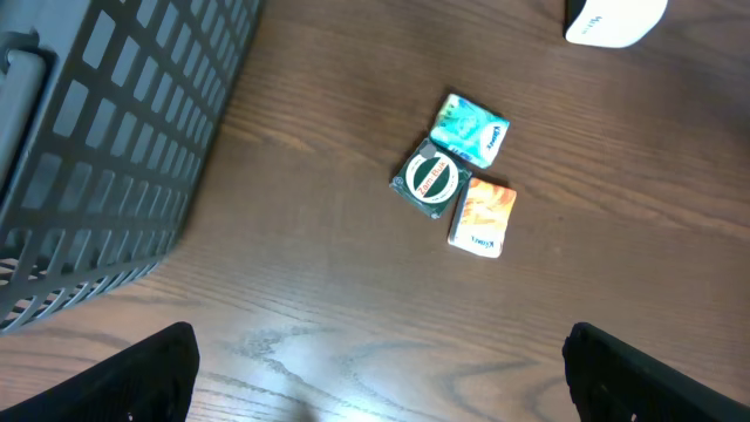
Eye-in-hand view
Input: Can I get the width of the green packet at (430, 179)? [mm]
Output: I'd estimate 63mm.
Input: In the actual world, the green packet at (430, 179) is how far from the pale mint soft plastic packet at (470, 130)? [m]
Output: About 0.067m apart.
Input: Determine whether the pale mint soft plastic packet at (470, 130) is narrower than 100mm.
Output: yep
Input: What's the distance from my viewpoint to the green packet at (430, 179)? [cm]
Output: Its depth is about 40.1cm.
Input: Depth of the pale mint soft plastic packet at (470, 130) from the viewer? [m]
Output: It's 0.401m away.
